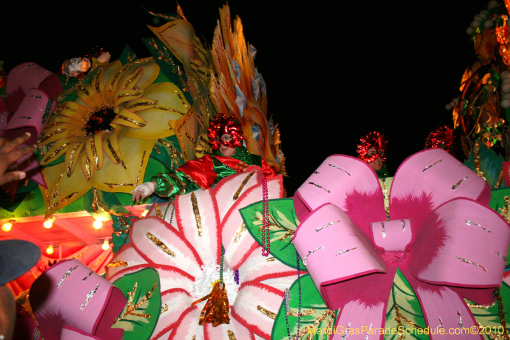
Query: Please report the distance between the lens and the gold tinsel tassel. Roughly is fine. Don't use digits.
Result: two hundred eighty centimetres
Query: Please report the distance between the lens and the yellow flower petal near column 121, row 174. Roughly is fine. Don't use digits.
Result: three hundred ninety-two centimetres
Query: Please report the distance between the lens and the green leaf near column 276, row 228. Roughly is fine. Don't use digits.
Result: two hundred eighty-four centimetres
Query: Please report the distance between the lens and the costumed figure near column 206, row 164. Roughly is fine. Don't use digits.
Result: three hundred fifty-six centimetres
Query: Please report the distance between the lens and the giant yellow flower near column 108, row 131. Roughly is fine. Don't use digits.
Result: four hundred sixteen centimetres
